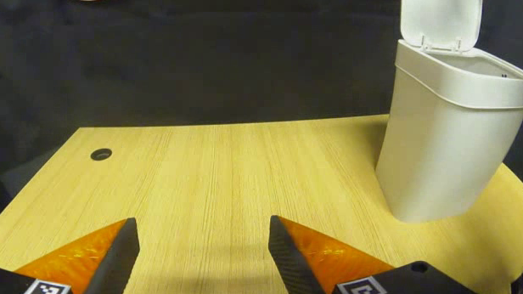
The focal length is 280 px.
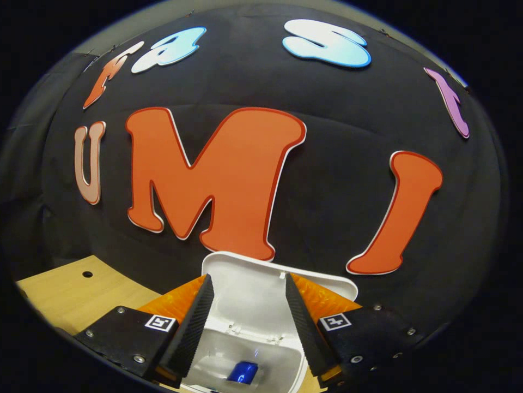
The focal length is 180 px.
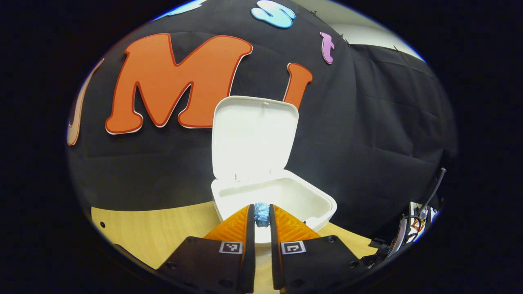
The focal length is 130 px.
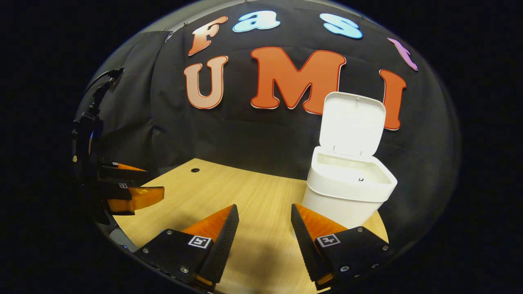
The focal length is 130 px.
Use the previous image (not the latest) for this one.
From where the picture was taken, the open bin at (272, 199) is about 14 inches away.
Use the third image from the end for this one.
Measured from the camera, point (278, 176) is 10 inches away.
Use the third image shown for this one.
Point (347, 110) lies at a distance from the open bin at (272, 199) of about 24 inches.
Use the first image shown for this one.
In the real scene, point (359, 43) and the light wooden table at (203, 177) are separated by 18 inches, point to point.
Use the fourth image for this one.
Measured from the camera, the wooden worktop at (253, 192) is 20 inches away.
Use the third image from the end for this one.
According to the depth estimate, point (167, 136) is 10 inches from the camera.
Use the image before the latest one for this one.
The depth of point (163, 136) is 10 inches.
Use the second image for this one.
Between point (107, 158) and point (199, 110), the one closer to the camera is point (199, 110).
